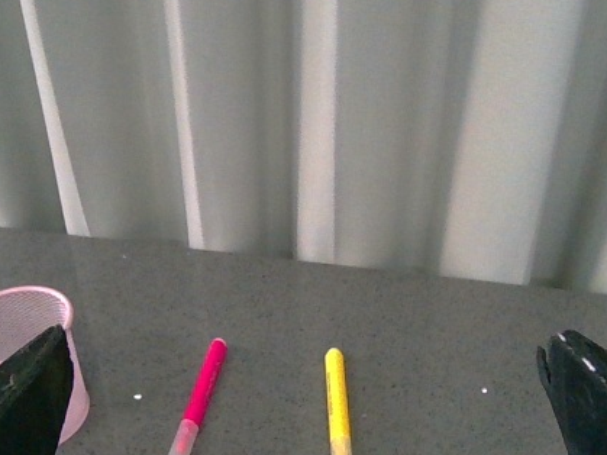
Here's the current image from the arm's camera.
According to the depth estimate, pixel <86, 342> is 537mm from the camera.
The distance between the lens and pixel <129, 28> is 605mm.
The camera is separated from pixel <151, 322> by 567mm.
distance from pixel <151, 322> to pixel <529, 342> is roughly 361mm
